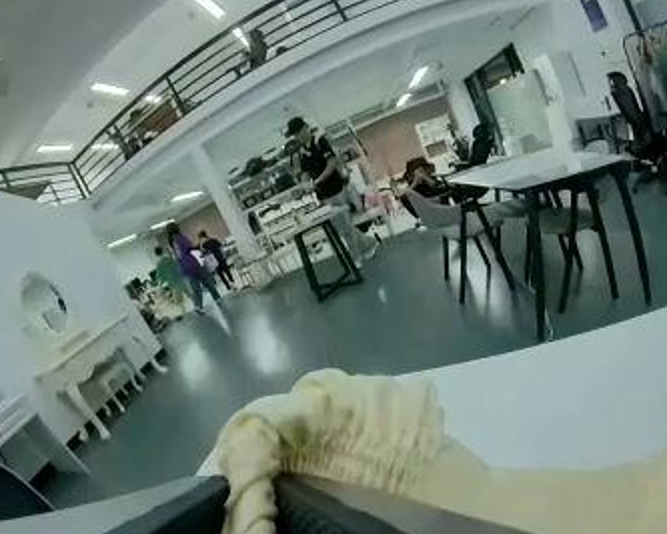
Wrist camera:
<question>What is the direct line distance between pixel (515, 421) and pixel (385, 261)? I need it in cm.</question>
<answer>Around 324.9 cm.</answer>
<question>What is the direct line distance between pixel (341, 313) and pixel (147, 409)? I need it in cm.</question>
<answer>Around 190.7 cm.</answer>
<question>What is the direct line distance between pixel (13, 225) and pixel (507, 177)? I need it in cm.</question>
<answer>Around 382.2 cm.</answer>
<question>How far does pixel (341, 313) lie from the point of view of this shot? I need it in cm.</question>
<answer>260.6 cm or so.</answer>
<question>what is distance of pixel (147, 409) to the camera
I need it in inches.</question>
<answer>Its depth is about 81.0 in.</answer>
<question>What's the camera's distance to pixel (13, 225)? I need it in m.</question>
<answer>1.870 m, roughly.</answer>
